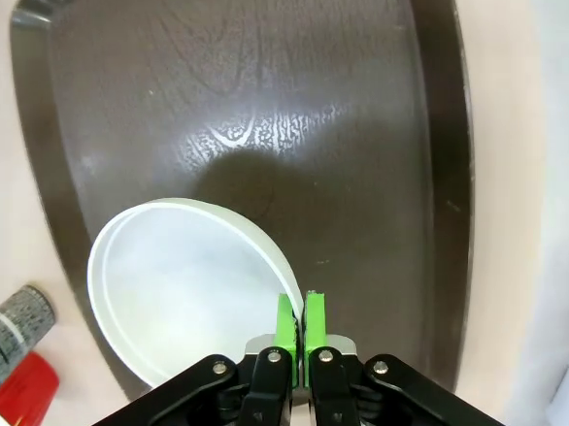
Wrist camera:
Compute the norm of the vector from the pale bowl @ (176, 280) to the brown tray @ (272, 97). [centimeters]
Around 11.6 centimeters

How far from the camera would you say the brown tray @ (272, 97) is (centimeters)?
Around 19.8 centimeters

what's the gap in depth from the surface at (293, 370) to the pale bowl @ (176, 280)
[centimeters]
Around 7.0 centimeters

